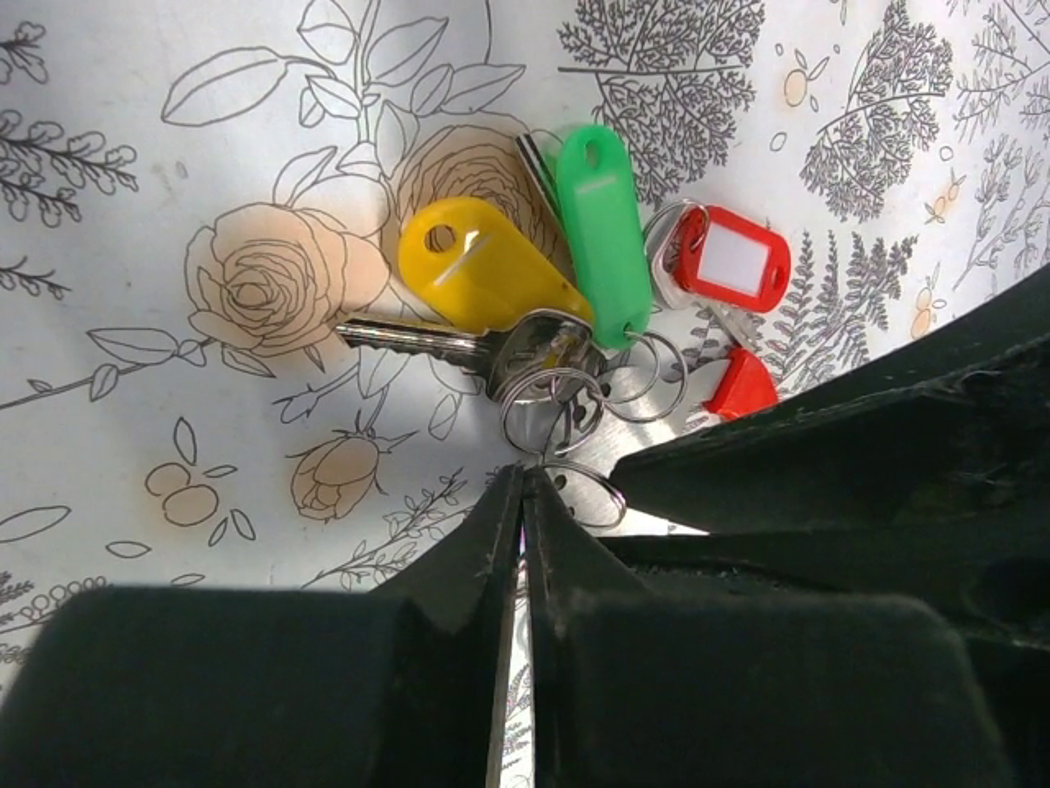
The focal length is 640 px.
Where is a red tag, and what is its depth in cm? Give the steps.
Pixel: (734, 261)
Opposite edges: (720, 300), (746, 220)
Apparent size = √((746 − 720)² + (300 − 220)²) = 84 px
Real size ≈ 2.2 cm
Distance = focal length × real size / apparent size = 640 × 2.2 / 84 = 16.8 cm
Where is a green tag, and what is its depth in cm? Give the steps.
Pixel: (593, 179)
Opposite edges: (585, 126), (622, 348)
Apparent size = √((622 − 585)² + (348 − 126)²) = 225 px
Real size ≈ 4.8 cm
Distance = focal length × real size / apparent size = 640 × 4.8 / 225 = 13.7 cm
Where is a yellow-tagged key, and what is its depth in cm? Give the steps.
Pixel: (468, 263)
Opposite edges: (451, 321), (529, 243)
Apparent size = √((529 − 451)² + (321 − 243)²) = 110 px
Real size ≈ 2.1 cm
Distance = focal length × real size / apparent size = 640 × 2.1 / 110 = 12.2 cm
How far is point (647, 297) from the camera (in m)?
0.146
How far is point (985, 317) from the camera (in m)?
0.100
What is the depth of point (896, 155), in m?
0.198
